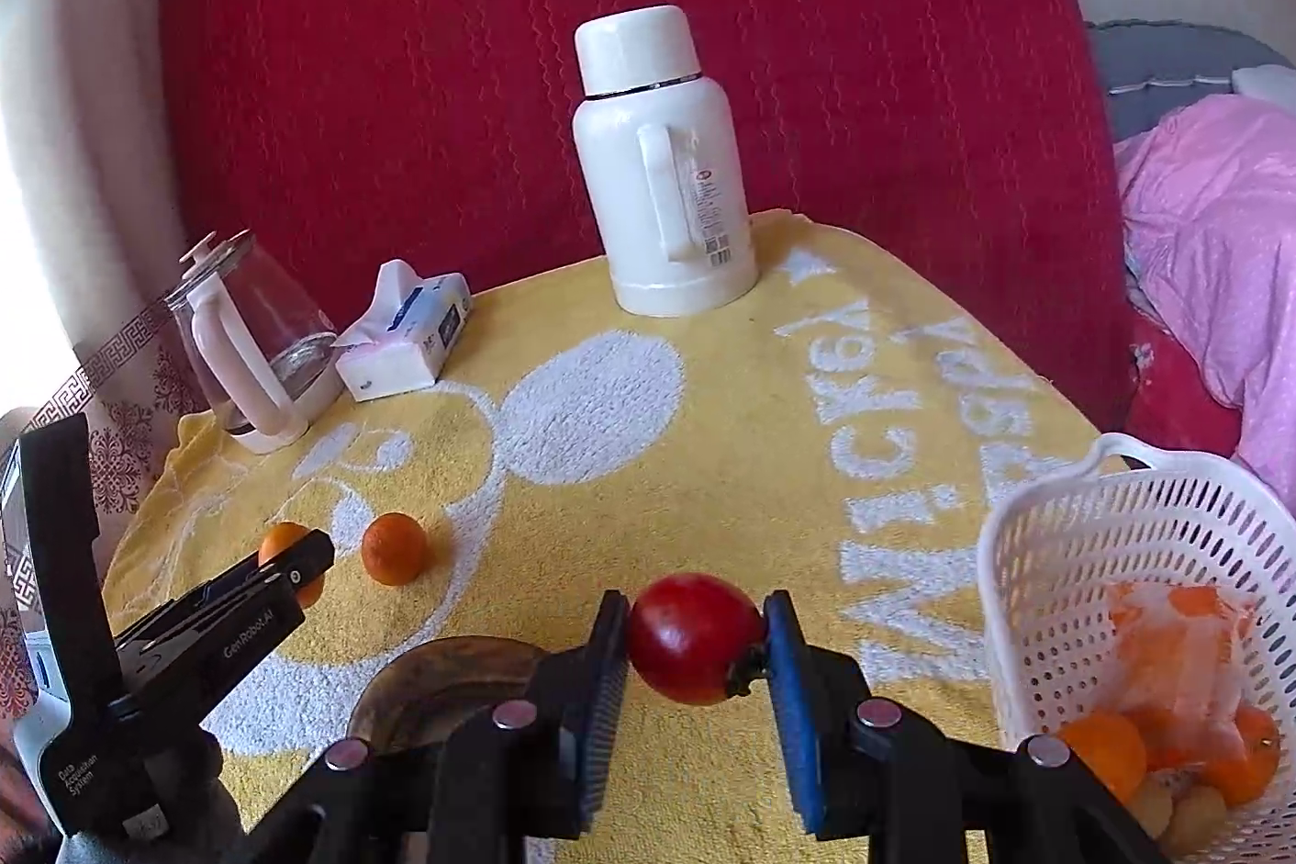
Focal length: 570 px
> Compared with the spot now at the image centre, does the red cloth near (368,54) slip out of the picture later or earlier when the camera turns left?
Later
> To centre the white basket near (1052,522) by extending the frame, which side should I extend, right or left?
Right
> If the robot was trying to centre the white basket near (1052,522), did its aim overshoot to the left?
Yes
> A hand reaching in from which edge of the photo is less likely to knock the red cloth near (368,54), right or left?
Right
